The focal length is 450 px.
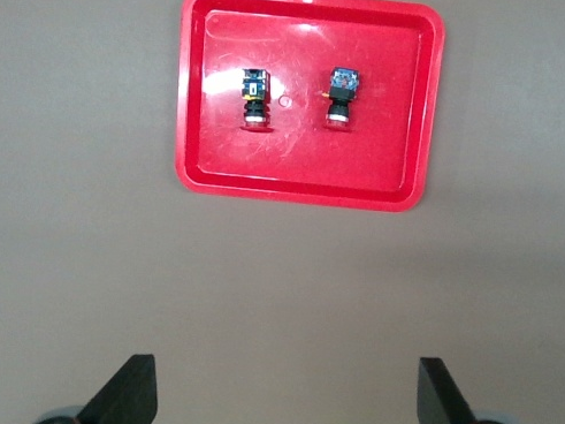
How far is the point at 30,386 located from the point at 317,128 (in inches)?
23.52

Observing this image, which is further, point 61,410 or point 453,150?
point 61,410

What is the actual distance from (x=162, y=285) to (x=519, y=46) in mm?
599

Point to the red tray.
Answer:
[191, 85]

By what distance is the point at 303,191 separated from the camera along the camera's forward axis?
60.5 centimetres

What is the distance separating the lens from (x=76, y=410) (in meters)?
0.725

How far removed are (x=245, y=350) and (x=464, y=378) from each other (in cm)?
33.8

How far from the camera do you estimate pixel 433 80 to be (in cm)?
55.8

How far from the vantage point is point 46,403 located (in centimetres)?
72.5

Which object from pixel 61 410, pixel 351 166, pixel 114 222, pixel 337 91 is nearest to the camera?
pixel 337 91

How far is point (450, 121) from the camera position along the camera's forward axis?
59.4 centimetres

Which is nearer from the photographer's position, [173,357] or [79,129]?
[79,129]

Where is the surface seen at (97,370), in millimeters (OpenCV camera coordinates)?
(-286, 245, 707)

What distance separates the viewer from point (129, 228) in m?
0.661

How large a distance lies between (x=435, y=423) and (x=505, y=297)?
0.588m

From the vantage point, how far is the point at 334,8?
1.825ft

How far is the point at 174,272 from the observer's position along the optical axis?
66.8 cm

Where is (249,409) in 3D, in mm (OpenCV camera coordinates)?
(-52, 309, 700)
